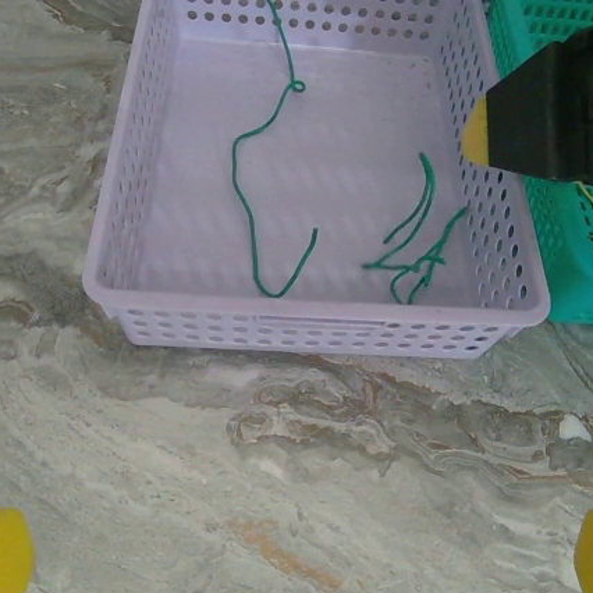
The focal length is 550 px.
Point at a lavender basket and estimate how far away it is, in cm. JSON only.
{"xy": [316, 327], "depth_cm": 31.1}
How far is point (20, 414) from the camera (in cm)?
33.2
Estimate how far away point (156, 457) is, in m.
0.327
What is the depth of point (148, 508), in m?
0.314
